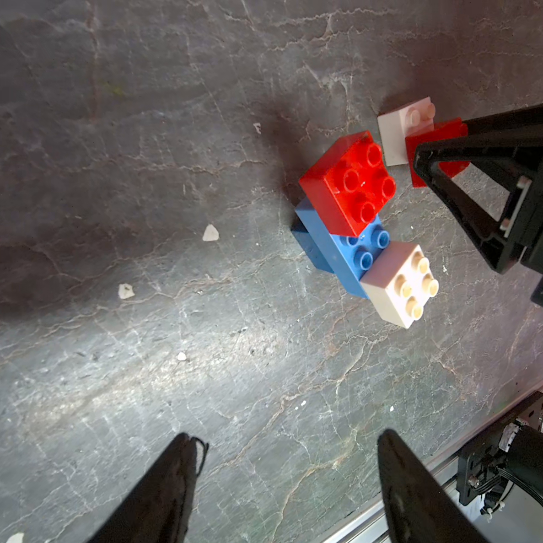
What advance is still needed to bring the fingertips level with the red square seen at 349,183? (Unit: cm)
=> 7.1 cm.
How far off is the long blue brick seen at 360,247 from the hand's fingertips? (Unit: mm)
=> 105 mm.
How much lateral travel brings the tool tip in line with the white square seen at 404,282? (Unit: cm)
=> That's 5.9 cm to the right.
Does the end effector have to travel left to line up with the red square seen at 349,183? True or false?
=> false
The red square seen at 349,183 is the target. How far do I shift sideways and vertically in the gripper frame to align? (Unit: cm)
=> It's 2.7 cm to the right and 6.1 cm up in the gripper's frame.
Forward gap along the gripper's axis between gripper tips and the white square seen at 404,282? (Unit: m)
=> Approx. 0.075 m.
